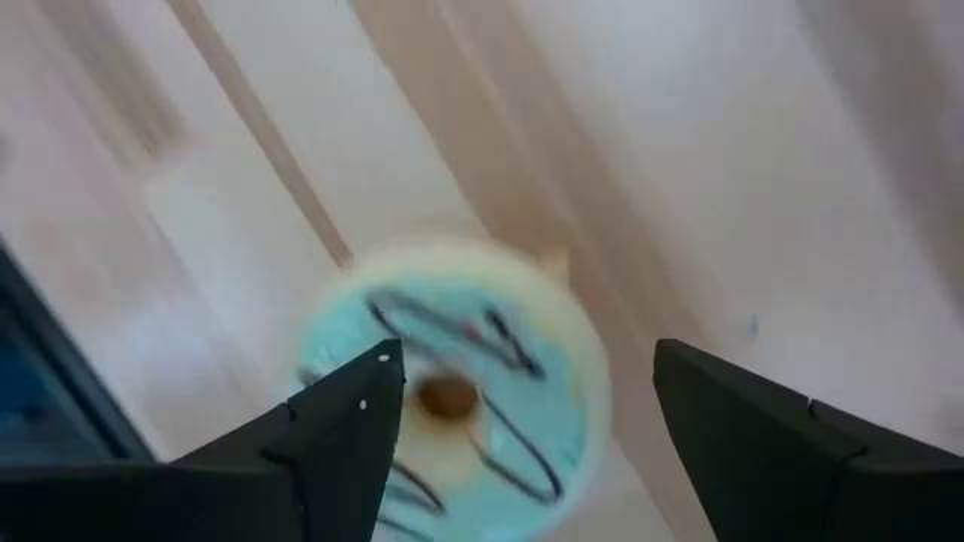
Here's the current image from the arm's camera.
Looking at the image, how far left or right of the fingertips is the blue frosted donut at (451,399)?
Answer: 1.8 cm left
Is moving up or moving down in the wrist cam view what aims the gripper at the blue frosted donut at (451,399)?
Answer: down
